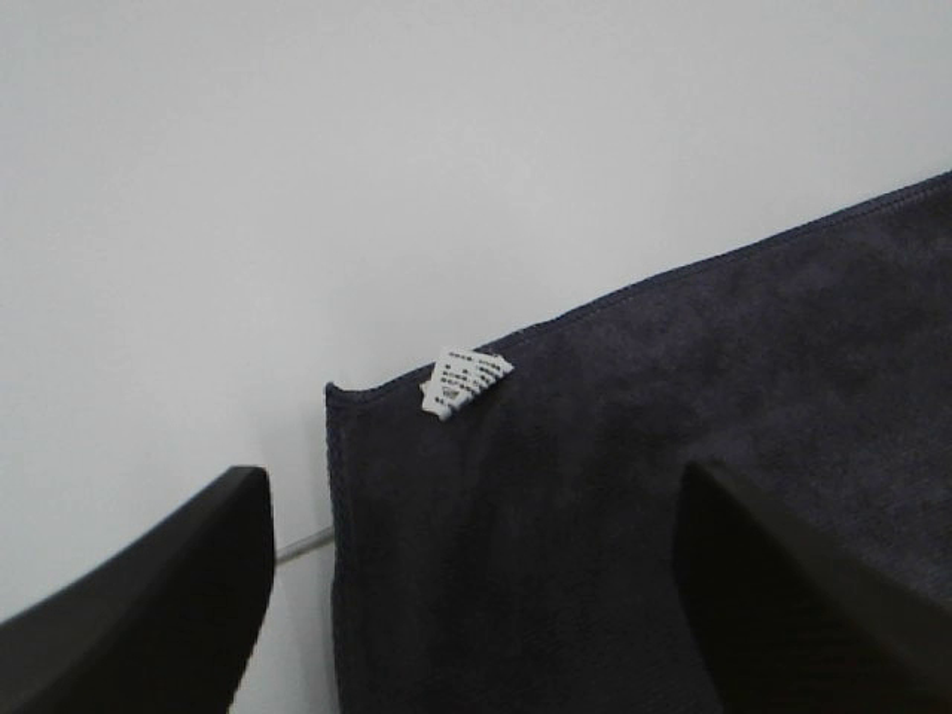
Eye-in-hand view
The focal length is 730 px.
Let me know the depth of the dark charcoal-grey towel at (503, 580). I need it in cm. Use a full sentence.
The range from the camera to the dark charcoal-grey towel at (503, 580) is 18.6 centimetres.

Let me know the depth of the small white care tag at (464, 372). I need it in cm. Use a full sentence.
The range from the camera to the small white care tag at (464, 372) is 22.1 centimetres.

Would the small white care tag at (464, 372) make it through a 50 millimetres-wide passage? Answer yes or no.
Yes.

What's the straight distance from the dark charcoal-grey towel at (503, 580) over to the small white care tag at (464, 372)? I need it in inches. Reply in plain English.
Straight-line distance, the dark charcoal-grey towel at (503, 580) to the small white care tag at (464, 372): 2.4 inches.

